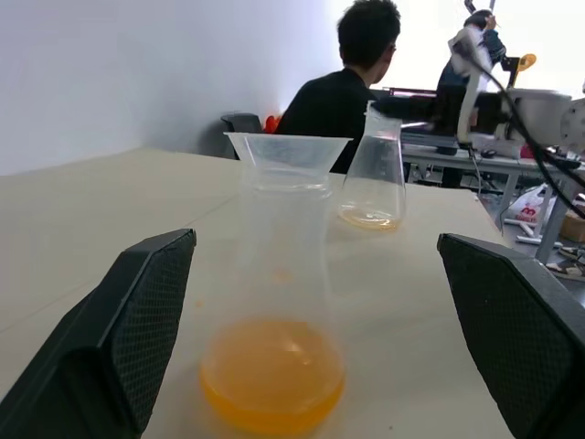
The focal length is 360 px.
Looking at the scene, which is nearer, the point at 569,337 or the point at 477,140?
the point at 569,337

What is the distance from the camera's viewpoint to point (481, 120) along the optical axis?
341 mm

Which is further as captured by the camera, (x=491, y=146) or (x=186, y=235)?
(x=491, y=146)

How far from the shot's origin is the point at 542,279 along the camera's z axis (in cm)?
6.7

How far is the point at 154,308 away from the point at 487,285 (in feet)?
0.227

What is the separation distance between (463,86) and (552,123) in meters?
0.084

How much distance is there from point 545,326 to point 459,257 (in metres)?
0.031

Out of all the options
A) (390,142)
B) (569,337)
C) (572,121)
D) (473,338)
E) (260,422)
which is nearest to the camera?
(569,337)

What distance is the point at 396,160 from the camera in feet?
1.446

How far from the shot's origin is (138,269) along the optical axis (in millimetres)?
68

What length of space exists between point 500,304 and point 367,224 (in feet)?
1.335

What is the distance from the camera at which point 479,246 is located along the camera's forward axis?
8.4 centimetres

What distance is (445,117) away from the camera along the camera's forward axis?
362 mm

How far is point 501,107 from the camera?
0.332m

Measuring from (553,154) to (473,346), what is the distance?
323 millimetres

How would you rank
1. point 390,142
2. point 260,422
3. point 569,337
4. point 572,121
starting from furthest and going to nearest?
1. point 390,142
2. point 572,121
3. point 260,422
4. point 569,337

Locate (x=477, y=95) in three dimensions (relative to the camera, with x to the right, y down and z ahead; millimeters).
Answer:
(175, -118, 337)

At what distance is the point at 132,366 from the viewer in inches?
2.46

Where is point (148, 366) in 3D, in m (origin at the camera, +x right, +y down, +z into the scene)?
(-0.027, 0.028, 0.068)

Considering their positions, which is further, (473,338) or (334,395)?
(334,395)

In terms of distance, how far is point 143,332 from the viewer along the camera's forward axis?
66 mm

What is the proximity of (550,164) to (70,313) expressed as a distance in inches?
15.23

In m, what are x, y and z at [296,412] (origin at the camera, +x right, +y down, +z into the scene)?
(0.002, 0.106, 0.198)
